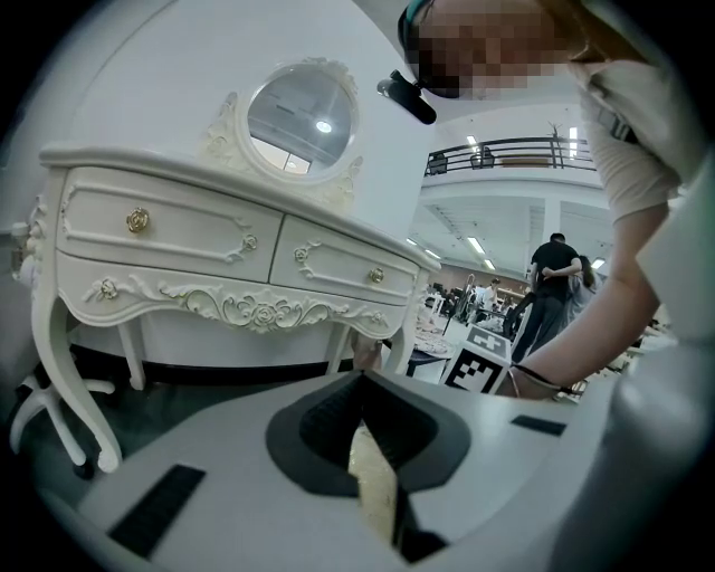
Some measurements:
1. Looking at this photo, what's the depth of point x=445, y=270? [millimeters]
5915 millimeters
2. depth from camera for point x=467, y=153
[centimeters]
239.4 centimeters
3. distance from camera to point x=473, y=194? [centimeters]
223.3 centimeters
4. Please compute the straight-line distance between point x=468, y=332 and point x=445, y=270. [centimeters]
657.0 centimeters
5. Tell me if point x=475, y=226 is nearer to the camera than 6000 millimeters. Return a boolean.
true
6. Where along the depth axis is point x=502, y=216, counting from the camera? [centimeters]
248.2 centimeters
